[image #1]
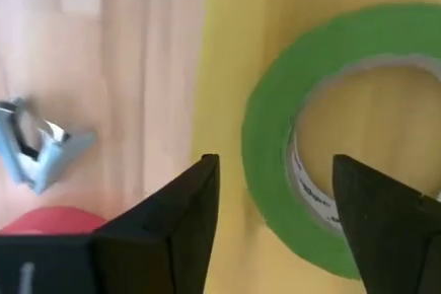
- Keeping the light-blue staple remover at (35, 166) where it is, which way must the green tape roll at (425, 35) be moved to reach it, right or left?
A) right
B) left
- B) left
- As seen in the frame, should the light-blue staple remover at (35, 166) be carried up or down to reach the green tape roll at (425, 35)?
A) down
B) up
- B) up
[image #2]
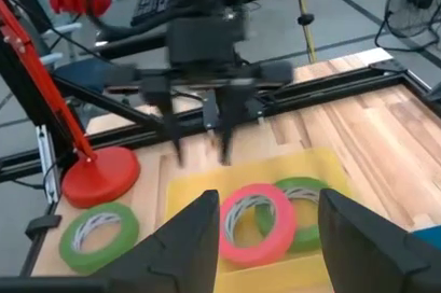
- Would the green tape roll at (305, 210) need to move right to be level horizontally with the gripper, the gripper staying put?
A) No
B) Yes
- A) No
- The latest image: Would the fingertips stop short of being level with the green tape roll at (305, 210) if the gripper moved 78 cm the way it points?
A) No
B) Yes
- A) No
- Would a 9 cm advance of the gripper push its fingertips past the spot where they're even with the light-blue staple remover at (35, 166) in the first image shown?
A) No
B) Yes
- B) Yes
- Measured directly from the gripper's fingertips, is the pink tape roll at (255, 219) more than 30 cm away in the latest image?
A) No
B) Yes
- B) Yes
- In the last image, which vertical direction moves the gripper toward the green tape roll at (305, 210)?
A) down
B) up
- A) down
